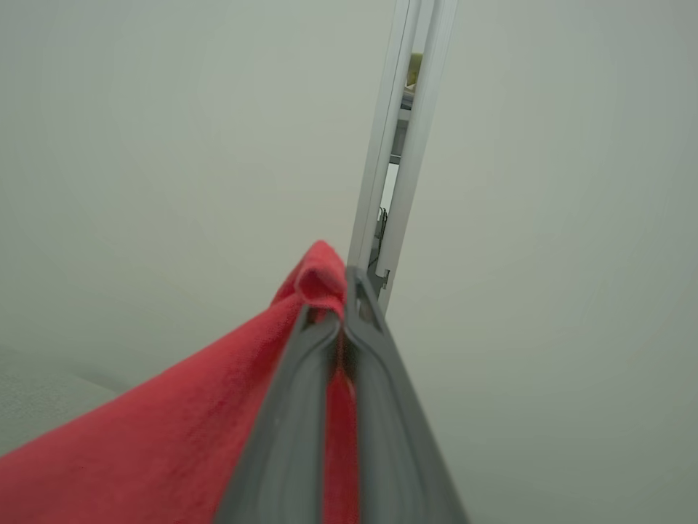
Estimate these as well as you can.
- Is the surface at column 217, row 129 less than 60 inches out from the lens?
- Yes.
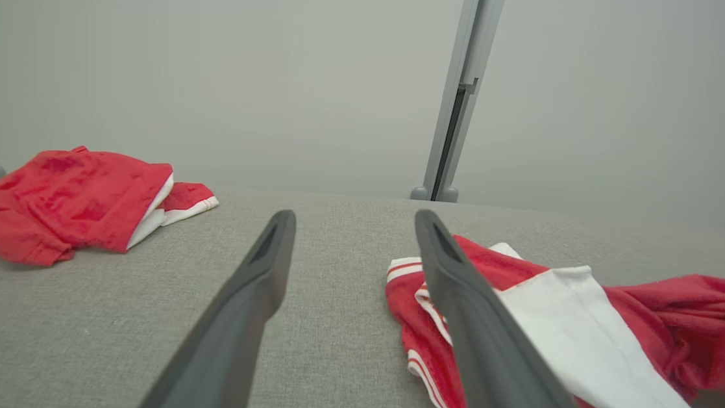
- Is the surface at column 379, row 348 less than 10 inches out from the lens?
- Yes.
